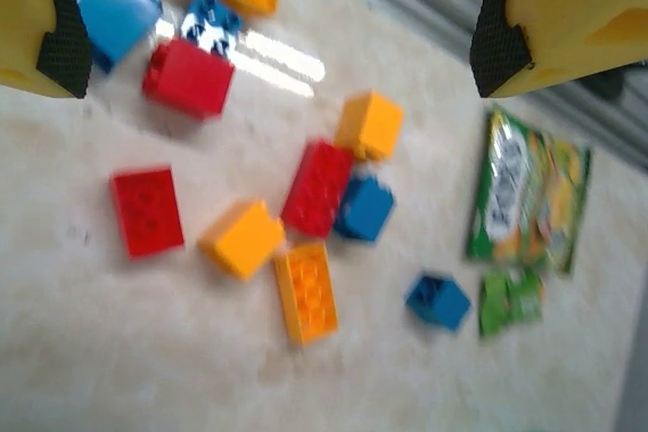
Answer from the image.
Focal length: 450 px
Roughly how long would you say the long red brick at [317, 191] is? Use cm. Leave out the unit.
7
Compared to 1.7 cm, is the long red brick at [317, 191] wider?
Yes
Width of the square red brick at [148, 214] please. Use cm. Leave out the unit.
3
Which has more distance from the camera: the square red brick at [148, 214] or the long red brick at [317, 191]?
long red brick
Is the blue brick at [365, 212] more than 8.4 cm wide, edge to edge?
No
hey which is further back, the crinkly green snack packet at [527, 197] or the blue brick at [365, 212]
crinkly green snack packet
